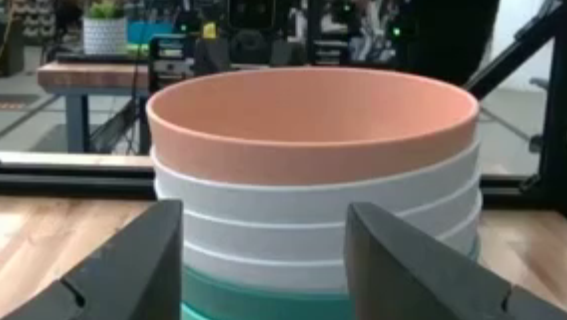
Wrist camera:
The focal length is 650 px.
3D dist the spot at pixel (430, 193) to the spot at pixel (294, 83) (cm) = 13
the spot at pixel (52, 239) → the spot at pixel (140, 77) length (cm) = 116
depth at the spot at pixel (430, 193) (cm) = 25
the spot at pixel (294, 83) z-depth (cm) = 36
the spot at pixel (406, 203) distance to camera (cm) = 25
